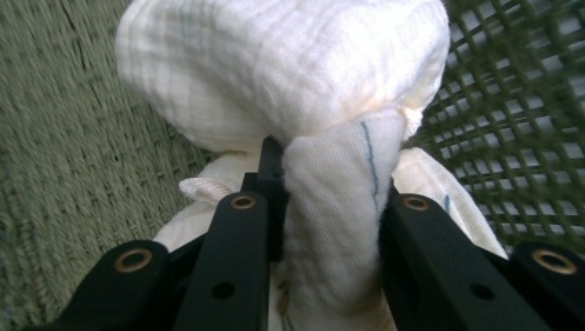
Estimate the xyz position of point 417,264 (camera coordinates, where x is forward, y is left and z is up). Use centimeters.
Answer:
(6.1, -2.6, -2.0)

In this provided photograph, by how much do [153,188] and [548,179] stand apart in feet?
0.690

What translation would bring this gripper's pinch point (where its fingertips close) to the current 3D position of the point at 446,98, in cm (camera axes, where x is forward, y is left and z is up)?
(7.0, -8.4, 4.3)

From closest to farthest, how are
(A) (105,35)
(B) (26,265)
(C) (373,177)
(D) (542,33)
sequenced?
(C) (373,177) → (D) (542,33) → (B) (26,265) → (A) (105,35)

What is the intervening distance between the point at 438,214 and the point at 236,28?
0.076 metres

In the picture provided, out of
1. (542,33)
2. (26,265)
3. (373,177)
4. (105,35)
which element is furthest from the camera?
(105,35)

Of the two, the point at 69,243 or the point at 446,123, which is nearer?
the point at 69,243

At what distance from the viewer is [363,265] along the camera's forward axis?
0.252 ft

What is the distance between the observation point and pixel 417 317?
0.060 m

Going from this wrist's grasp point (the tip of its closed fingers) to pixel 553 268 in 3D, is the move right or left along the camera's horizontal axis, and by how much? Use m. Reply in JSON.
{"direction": "right", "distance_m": 0.042}

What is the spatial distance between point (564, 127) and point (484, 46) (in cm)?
5.2

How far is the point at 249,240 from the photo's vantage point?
0.063m

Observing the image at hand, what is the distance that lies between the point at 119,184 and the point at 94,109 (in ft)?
0.157

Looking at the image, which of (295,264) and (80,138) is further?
(80,138)

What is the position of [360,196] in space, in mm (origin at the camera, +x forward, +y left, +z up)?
(75, -17, -8)

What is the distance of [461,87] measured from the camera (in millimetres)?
170

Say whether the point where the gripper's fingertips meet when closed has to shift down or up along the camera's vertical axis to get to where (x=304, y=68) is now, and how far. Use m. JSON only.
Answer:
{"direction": "up", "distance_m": 0.029}

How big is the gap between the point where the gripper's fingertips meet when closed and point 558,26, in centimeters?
11.2

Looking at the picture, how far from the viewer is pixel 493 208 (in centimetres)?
18.3

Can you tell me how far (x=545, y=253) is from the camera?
0.063 m

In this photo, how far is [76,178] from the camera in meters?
0.170

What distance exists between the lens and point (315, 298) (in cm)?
8.2

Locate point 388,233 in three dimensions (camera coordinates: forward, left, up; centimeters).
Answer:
(7.7, -2.5, -1.8)

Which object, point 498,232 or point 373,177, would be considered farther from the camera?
point 498,232

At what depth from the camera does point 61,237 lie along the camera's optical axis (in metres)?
0.164

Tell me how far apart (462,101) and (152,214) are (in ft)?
0.629

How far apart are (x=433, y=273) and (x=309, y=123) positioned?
0.150 ft
